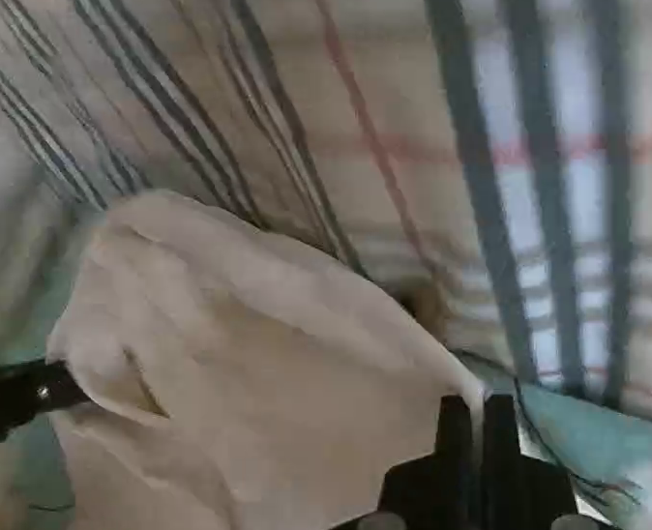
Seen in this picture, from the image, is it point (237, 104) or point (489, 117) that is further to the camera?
point (237, 104)

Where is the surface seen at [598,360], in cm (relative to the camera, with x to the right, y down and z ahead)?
(6.5, 2.3, 13.1)

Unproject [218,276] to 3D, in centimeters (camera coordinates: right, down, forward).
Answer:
(-3.9, 0.4, 21.5)

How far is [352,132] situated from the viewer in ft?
0.425

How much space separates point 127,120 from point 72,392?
0.110m

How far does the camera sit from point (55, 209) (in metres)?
0.381

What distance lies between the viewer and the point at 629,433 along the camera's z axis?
5.54 inches

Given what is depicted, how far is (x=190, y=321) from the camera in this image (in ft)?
0.716

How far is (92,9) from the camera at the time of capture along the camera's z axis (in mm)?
178

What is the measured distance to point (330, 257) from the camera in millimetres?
186

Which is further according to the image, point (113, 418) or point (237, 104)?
point (113, 418)

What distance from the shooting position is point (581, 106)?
0.283 ft

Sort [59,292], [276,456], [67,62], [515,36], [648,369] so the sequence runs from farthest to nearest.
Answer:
[59,292]
[67,62]
[276,456]
[648,369]
[515,36]

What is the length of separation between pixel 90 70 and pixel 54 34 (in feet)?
0.081

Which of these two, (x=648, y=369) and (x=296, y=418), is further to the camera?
(x=296, y=418)

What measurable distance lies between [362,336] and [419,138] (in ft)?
0.249

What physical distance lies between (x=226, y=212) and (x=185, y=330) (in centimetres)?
4.6

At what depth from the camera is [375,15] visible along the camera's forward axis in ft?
0.333

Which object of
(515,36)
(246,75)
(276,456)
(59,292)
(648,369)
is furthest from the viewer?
(59,292)

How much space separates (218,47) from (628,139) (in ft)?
0.341

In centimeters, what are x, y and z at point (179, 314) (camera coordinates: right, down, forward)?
(-5.6, 1.8, 22.0)

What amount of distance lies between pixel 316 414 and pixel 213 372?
0.047 meters

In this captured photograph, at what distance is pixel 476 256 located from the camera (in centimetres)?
13.3
